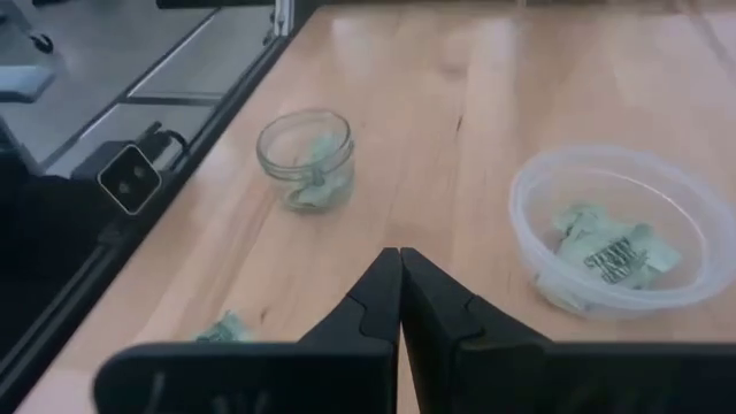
Which sits closer to the frame's left border: the green-and-white Stevia sachet at 616,251 or the jar at 305,147?
The jar
Pushing the green-and-white Stevia sachet at 616,251 in a straight line until it touches the jar at 305,147: which way does the green-and-white Stevia sachet at 616,251 travel in the camera's view, right or left?
Left
